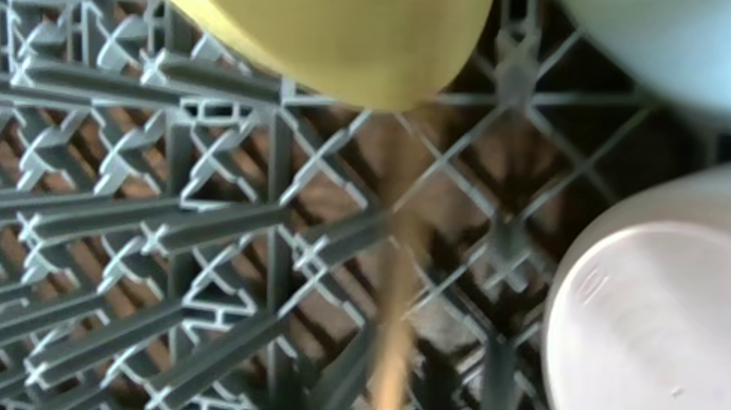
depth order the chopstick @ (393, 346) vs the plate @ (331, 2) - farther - The chopstick.
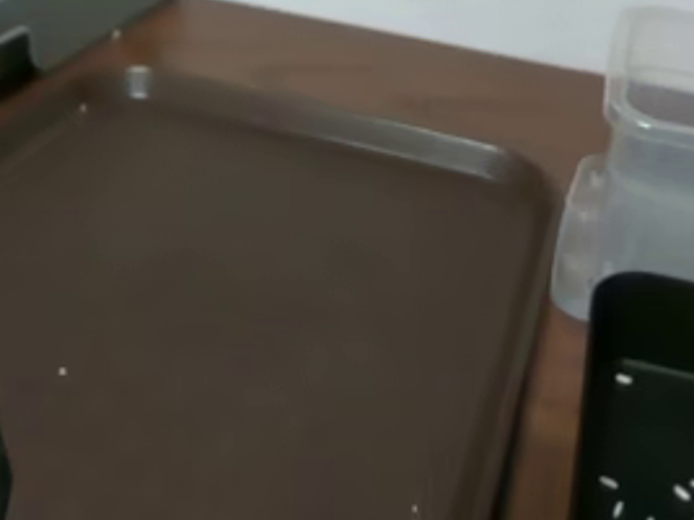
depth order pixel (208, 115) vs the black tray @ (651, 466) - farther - Pixel (208, 115).
